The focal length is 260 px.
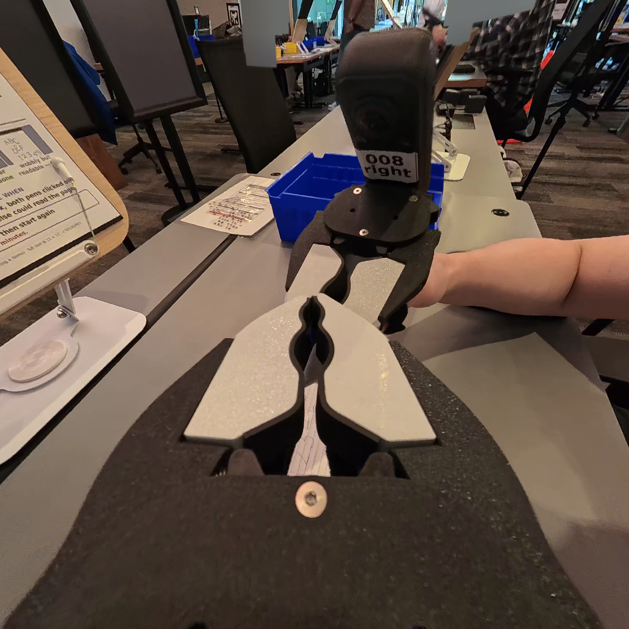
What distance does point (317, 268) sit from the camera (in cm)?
17.1

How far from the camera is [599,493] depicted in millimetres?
235

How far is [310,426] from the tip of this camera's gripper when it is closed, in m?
0.188

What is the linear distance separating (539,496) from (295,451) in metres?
0.223

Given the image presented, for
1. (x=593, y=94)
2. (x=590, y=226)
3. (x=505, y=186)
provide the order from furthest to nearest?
(x=593, y=94)
(x=590, y=226)
(x=505, y=186)

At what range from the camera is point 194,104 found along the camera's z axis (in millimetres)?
775

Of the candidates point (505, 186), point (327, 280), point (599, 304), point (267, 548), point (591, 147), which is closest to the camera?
point (267, 548)

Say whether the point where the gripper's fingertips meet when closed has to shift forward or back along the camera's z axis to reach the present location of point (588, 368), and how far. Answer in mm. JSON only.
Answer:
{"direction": "forward", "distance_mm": 174}

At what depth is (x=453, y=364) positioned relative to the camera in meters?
0.328

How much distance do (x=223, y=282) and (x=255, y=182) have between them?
16.63 inches

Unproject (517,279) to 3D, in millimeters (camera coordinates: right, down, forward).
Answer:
(236, -41, 307)

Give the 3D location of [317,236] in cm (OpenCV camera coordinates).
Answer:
(0.2, -5.5, 18.5)

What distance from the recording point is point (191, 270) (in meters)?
0.479

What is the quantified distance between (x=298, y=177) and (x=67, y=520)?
590 millimetres

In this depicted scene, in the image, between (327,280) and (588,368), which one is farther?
(588,368)

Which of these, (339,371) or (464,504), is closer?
(464,504)

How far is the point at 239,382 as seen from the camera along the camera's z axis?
7.8 cm

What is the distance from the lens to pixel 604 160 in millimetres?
2470

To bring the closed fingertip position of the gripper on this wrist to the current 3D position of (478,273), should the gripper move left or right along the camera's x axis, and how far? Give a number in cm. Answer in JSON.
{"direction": "right", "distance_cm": 18.6}

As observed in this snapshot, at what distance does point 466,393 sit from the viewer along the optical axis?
0.302 m

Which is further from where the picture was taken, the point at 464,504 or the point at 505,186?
the point at 505,186

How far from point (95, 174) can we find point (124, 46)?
590 mm

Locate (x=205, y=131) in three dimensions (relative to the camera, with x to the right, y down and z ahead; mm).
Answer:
(-1572, -2640, 3807)

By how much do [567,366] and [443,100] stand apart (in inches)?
62.11

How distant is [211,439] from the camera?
0.207 ft

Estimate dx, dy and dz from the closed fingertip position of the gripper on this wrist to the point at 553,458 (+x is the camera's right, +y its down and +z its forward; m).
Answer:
(0.232, 0.147, 0.110)

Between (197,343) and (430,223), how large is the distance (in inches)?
12.63
